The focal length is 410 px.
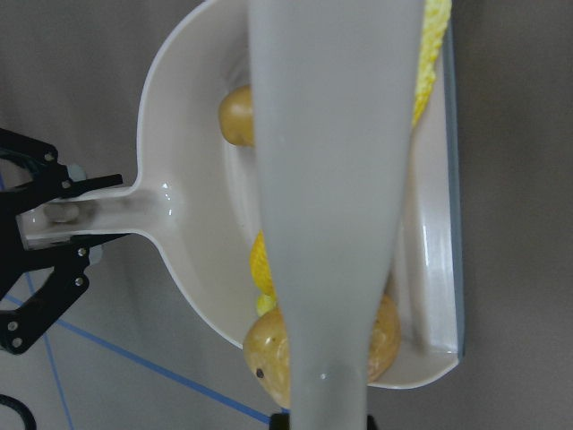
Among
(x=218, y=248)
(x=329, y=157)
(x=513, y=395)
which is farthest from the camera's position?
(x=218, y=248)

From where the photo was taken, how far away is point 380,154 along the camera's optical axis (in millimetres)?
85

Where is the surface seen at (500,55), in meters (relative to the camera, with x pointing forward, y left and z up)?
(0.192, -0.099, 0.073)

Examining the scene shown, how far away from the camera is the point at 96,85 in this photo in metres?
0.349

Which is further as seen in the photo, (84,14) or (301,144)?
(84,14)

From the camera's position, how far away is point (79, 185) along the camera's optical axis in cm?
27.8

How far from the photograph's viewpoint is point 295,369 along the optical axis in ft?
0.353

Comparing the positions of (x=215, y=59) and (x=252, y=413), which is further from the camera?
(x=252, y=413)

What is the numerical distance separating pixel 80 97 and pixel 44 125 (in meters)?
0.074

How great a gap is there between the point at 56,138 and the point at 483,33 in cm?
38.2

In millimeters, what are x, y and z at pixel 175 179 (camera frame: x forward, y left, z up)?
(288, 78, 24)

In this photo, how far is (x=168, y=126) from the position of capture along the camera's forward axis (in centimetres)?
27.0

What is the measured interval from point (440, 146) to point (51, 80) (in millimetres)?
351

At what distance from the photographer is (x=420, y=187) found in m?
0.221

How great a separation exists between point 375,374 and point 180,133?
0.633 ft

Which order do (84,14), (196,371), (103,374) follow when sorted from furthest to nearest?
(103,374) → (196,371) → (84,14)

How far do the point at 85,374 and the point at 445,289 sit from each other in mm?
502

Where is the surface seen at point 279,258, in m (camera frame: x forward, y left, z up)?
(0.096, 0.002, -0.010)

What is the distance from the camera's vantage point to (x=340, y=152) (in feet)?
0.273

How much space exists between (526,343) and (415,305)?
6.1cm

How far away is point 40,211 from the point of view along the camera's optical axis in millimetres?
265

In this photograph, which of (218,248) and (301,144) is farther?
(218,248)

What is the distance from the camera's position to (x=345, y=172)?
0.084 m
